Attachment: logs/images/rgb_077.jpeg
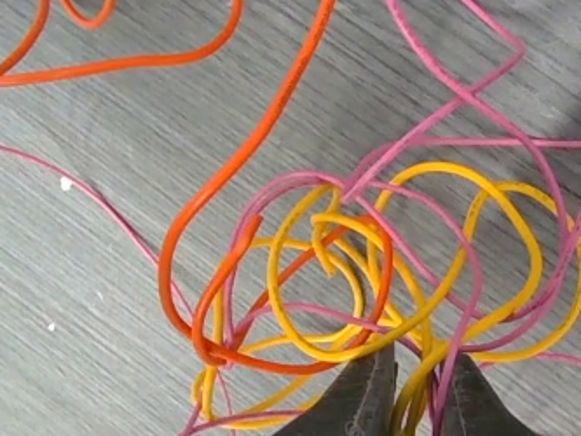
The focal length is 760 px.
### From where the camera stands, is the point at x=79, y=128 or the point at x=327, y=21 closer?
The point at x=327, y=21.

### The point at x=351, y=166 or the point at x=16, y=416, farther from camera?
The point at x=16, y=416.

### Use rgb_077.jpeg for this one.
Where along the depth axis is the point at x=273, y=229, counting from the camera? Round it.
Around 19 cm.

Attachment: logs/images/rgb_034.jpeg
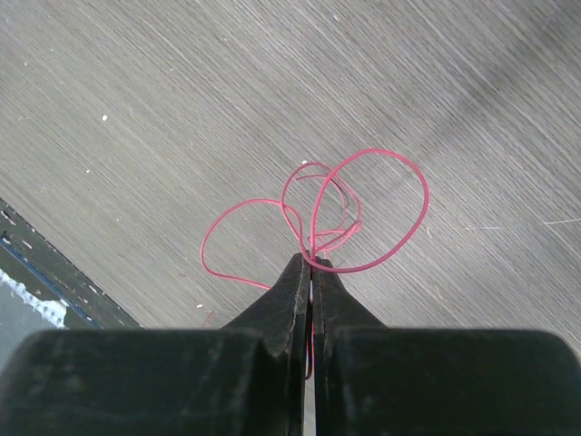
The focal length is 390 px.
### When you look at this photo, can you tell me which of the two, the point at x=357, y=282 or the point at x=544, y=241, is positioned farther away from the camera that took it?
The point at x=357, y=282.

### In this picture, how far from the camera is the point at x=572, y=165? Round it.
Around 20 cm.

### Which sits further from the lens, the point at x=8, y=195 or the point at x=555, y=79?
The point at x=8, y=195.

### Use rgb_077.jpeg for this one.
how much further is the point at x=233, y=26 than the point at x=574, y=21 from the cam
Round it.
Around 4 cm.

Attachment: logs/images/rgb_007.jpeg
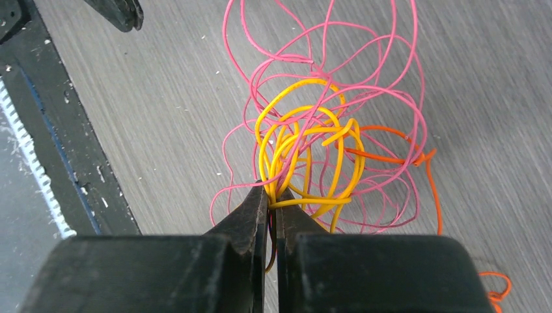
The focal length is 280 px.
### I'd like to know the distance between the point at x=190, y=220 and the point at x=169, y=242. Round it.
Around 28 cm.

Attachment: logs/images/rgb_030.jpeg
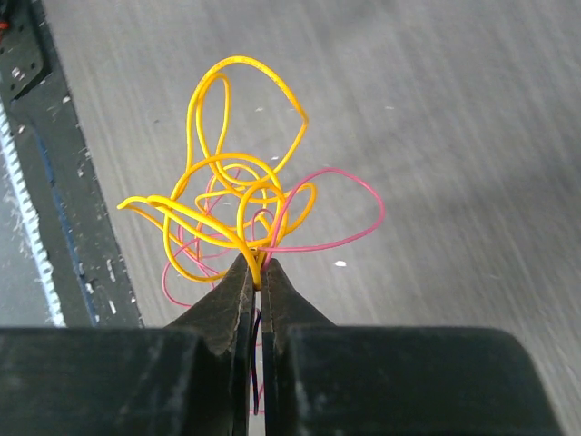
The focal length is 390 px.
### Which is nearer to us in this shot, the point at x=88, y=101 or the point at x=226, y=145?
The point at x=226, y=145.

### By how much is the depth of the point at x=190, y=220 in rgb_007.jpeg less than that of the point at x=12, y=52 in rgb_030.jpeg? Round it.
8 cm.

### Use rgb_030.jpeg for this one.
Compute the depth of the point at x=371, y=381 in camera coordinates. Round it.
Around 3 cm.

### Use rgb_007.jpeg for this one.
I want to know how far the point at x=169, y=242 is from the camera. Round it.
Around 3 cm.

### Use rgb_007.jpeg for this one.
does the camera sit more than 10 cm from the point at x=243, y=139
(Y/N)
Y.

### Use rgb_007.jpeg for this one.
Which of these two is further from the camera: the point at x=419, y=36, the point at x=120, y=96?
The point at x=120, y=96.

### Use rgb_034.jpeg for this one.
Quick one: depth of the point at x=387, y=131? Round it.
Around 24 cm.

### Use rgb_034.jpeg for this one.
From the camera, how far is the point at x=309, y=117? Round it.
Around 26 cm.

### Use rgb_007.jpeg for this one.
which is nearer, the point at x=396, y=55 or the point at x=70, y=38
The point at x=396, y=55.

